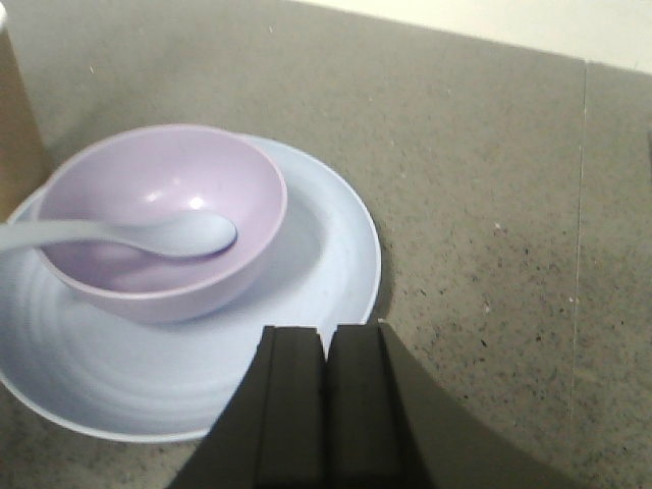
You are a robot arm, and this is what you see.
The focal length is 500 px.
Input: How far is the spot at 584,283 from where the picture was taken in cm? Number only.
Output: 32.5
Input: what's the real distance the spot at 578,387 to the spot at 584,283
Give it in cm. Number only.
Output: 7.8
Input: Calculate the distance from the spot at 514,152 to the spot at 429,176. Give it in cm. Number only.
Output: 8.5
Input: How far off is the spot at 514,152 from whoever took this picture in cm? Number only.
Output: 42.3
